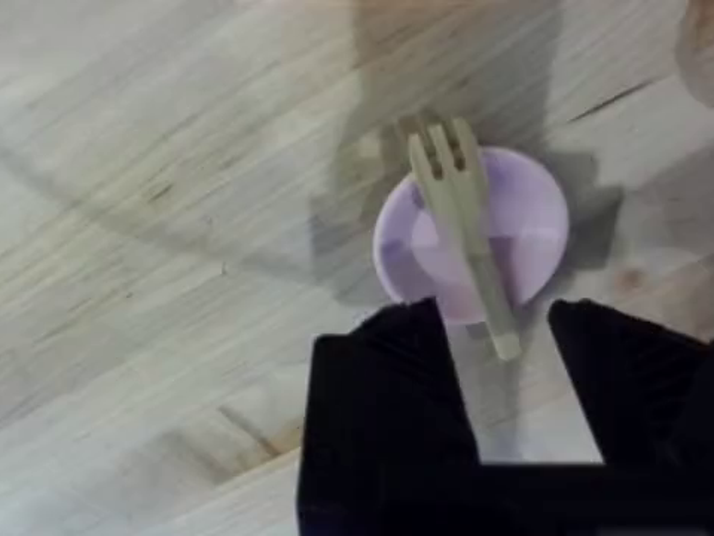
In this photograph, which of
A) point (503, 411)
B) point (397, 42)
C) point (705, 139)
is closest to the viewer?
point (397, 42)

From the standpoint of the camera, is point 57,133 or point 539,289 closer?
point 57,133

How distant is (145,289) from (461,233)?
0.441 ft

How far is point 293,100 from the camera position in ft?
0.644

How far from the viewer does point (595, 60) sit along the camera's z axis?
195 millimetres

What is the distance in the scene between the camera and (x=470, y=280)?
23.1cm

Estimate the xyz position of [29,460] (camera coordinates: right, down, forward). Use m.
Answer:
(-0.166, 0.098, 0.278)

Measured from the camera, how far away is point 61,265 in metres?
0.224

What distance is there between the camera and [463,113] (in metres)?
0.202

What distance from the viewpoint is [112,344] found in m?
0.246

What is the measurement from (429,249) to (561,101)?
7.6cm

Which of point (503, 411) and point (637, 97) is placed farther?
point (503, 411)

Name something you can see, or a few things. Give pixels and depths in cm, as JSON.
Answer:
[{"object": "wooden fork", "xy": [464, 224], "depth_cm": 20.8}, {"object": "pink plate", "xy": [540, 224], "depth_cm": 21.8}]

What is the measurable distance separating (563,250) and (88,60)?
0.621 feet

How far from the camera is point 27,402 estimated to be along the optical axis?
0.259m

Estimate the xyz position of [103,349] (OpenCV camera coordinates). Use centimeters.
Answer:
(-11.4, 3.7, 24.7)

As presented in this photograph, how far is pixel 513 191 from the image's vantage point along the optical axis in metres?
0.211

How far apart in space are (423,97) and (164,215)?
0.110m
